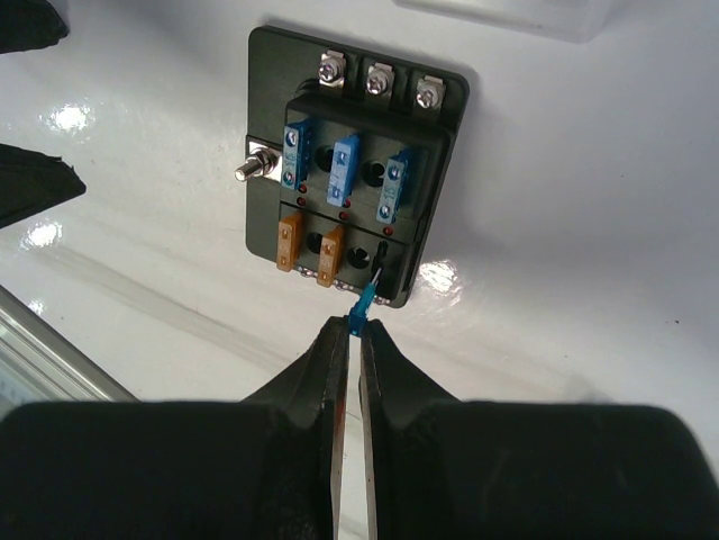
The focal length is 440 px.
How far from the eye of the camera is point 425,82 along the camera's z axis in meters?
0.12

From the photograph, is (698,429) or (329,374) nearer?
(329,374)

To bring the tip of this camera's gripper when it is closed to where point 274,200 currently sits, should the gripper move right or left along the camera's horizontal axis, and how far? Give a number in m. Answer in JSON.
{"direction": "left", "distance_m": 0.028}

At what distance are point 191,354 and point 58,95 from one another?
0.14 metres

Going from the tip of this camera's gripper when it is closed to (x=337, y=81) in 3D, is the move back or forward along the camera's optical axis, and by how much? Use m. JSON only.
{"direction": "back", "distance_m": 0.019}

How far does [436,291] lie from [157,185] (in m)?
0.13

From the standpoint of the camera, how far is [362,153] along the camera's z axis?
129 millimetres

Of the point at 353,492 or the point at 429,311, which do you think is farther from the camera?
the point at 353,492

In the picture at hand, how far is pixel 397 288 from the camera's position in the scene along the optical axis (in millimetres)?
154

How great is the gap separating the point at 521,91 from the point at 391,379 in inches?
3.38

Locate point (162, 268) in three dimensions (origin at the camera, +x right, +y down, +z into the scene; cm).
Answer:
(-10.2, -0.2, 22.4)

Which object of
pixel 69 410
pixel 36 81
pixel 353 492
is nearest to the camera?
pixel 69 410

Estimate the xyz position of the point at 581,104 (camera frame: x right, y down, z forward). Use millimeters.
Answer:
(58, -45, 115)

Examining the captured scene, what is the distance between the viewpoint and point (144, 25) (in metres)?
0.15

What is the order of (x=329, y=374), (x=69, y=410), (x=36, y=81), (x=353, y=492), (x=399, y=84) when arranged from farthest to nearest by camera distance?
1. (x=353, y=492)
2. (x=36, y=81)
3. (x=399, y=84)
4. (x=329, y=374)
5. (x=69, y=410)

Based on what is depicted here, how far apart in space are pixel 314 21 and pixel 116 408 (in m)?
0.13

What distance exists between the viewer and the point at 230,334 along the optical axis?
23.1 centimetres

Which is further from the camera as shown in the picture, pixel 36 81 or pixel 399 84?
pixel 36 81

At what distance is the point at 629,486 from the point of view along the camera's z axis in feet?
0.10

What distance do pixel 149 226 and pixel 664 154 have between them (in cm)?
20.6

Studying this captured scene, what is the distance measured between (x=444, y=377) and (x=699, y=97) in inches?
5.01

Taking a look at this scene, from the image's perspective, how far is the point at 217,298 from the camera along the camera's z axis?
0.22 metres

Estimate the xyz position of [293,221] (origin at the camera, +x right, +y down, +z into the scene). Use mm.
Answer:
(-23, -18, 150)

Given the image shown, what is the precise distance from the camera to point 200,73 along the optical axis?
6.16 inches

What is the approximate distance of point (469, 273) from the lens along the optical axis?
156 millimetres

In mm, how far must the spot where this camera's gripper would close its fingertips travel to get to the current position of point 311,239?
34

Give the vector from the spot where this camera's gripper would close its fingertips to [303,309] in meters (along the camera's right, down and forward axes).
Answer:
(-0.021, -0.001, 0.050)
